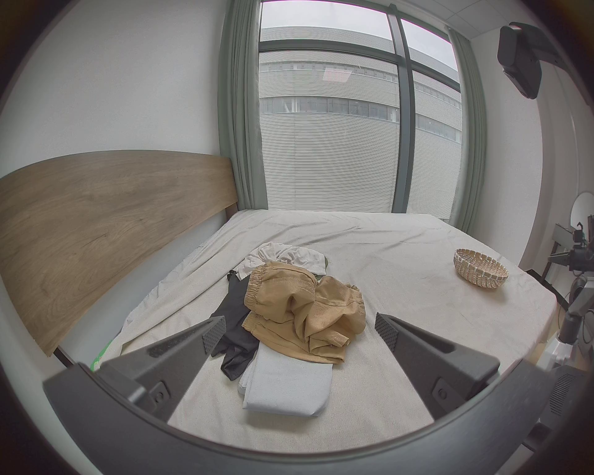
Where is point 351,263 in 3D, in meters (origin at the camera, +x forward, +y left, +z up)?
(0.630, -0.226, -0.106)

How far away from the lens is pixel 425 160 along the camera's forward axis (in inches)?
48.23

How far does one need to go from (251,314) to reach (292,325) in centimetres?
9.8

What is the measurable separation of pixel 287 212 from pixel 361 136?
996 mm

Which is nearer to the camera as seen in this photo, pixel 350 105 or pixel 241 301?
pixel 241 301

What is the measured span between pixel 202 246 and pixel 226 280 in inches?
12.98

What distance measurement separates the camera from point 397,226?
102.6 cm

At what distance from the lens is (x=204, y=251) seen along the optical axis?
69.2 centimetres

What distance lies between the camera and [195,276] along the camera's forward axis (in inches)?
20.62

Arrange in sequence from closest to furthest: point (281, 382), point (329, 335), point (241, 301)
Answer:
point (281, 382), point (329, 335), point (241, 301)

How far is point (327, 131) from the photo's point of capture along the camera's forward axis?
126.0 centimetres

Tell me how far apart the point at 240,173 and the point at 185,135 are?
0.581m

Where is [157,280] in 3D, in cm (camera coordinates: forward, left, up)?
(49.2, 54.4, -16.7)

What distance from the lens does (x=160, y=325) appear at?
12.48 inches

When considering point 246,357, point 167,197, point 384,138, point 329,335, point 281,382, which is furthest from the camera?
point 384,138

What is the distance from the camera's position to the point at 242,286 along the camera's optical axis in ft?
1.436

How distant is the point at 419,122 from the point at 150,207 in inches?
82.86

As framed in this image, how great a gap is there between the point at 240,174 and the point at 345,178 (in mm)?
948

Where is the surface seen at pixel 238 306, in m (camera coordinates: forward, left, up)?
(0.371, 0.146, -0.174)

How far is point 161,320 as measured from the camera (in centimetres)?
32.8

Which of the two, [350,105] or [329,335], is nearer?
[329,335]

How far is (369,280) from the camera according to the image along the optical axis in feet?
1.751

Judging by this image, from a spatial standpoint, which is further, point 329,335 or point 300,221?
point 300,221
